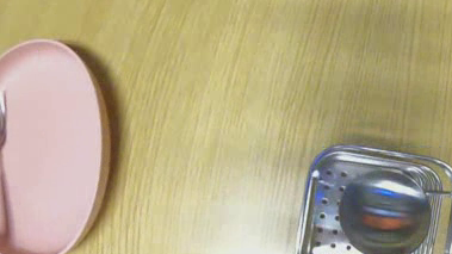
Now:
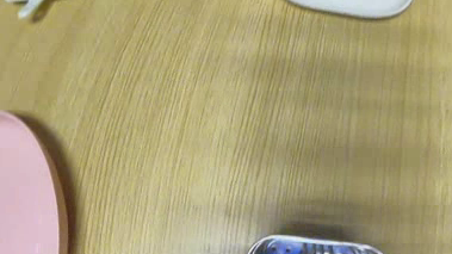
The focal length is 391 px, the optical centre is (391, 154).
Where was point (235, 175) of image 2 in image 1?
[292, 94]
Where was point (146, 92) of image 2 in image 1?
[200, 15]
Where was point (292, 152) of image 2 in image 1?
[352, 71]
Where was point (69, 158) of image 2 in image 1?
[116, 81]
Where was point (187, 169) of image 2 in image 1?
[242, 90]
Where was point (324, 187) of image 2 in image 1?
[384, 111]
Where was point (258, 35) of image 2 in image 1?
out of view
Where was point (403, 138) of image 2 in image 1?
out of view
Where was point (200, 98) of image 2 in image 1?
[258, 20]
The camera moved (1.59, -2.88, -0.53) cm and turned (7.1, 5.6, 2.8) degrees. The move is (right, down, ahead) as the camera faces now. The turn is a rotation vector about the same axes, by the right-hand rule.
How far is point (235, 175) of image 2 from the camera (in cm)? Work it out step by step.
In image 1: (292, 94)
Lens distortion: too large to triangulate
Depth: about 27.8 cm
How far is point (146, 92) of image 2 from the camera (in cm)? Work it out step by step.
In image 1: (200, 15)
Lens distortion: too large to triangulate
Depth: about 27.6 cm
